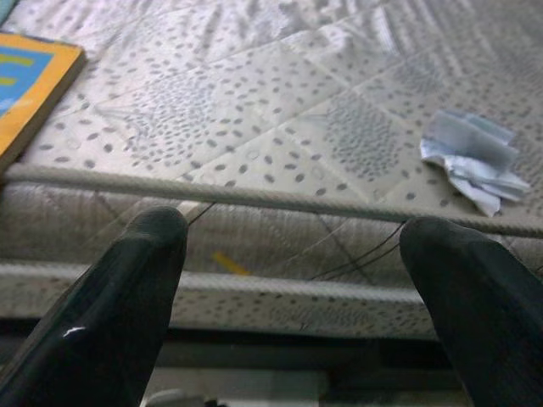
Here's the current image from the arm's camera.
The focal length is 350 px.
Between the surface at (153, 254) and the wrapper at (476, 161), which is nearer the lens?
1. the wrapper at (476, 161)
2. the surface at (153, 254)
2.
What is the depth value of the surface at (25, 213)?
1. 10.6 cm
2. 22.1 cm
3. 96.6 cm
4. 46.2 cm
2.
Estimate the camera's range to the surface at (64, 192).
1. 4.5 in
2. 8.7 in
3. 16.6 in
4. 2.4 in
2.
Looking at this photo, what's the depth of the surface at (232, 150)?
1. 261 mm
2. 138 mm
1.
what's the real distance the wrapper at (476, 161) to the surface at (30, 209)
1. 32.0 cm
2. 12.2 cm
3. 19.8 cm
1.
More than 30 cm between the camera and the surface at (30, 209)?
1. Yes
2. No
2.
